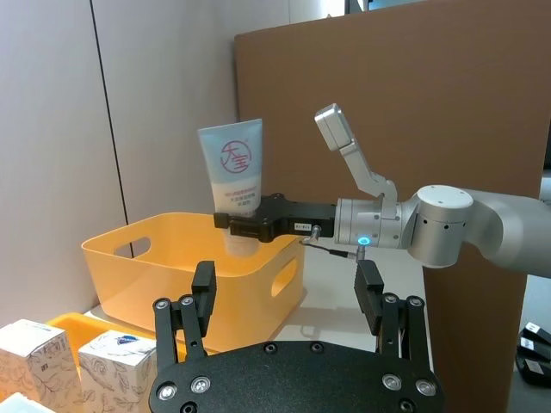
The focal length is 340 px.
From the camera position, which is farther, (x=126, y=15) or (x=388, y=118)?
(x=388, y=118)

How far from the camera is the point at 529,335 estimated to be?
1.471 metres

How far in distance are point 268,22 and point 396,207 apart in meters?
1.008

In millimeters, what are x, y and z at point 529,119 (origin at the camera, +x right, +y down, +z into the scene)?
(496, -173, 651)

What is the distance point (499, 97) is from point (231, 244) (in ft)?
2.003

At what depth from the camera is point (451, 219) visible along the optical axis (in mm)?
361

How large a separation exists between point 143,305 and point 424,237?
36.5 centimetres

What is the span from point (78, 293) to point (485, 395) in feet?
3.064

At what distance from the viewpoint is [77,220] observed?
51.4cm

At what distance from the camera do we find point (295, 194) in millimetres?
943

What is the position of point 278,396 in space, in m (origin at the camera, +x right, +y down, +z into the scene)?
(0.001, 0.066, 0.117)

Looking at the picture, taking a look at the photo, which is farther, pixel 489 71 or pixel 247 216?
pixel 489 71

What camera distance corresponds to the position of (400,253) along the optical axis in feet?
2.287

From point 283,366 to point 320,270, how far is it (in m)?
0.526

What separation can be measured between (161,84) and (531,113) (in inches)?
28.59

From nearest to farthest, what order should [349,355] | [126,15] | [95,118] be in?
[349,355] < [95,118] < [126,15]

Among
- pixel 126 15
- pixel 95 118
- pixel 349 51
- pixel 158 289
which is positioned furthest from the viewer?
pixel 349 51

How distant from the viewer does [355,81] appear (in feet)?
2.587

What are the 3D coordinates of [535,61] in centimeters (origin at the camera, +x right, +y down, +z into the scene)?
(48.5, -27.3, 62.4)

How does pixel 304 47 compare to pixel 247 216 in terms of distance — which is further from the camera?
pixel 304 47

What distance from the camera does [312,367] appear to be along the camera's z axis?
0.127m

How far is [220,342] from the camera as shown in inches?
16.15

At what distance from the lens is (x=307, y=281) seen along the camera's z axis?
1.976 feet
